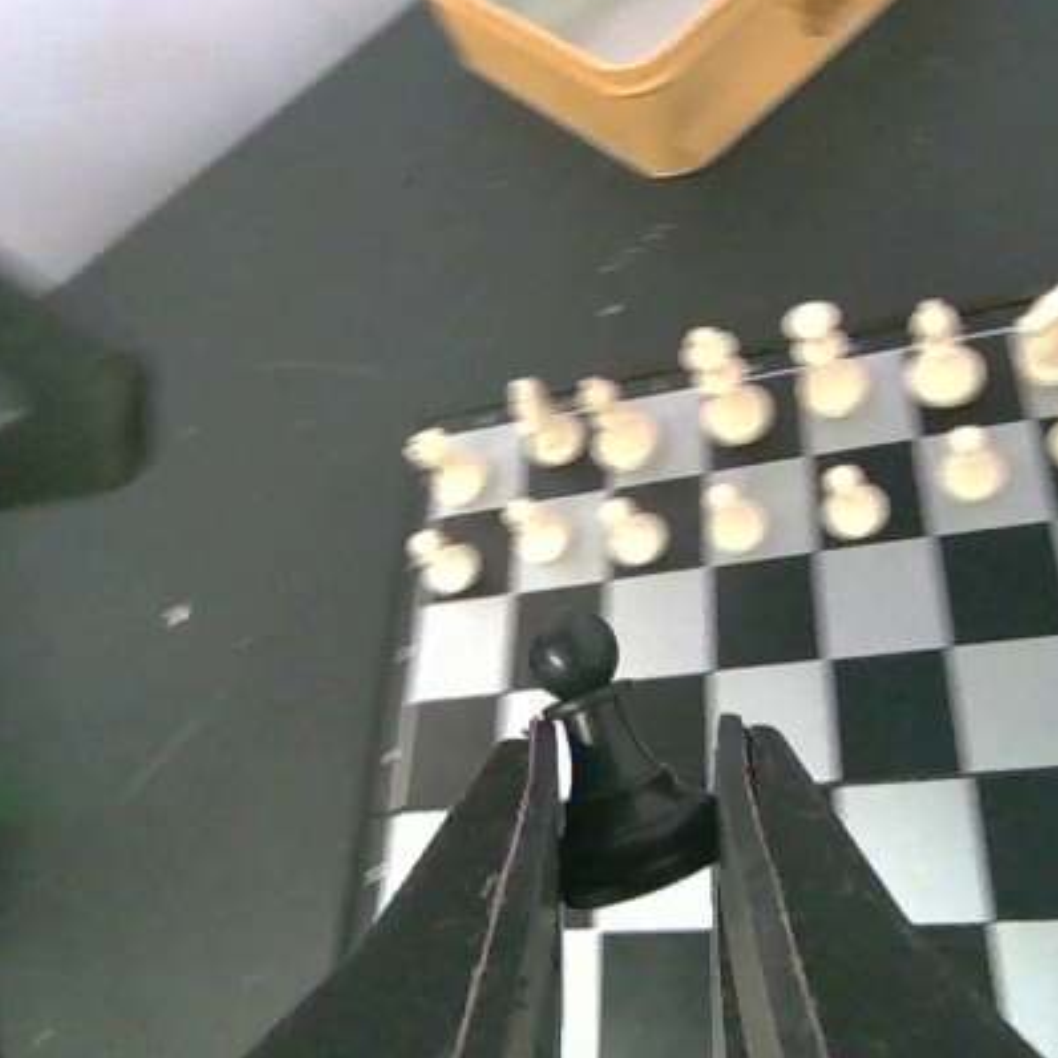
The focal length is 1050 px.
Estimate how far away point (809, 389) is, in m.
0.310
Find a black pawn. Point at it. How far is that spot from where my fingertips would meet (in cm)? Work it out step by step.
Where the fingertips would meet: at (633, 787), depth ≈ 9.6 cm
Black pawn: at (641, 833), depth ≈ 8.4 cm
Ahead = object depth - fingertip depth = 8.4 - 9.6 = -1.2 cm
Right of the fingertips ≈ 0.0 cm
Down from the fingertips ≈ 0.0 cm
Straight-line distance = √(ahead² + right² + down²) = √((-1.2)² + 0.0² + 0.0²) = 1.2 cm
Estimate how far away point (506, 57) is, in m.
0.460
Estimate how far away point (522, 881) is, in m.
0.065
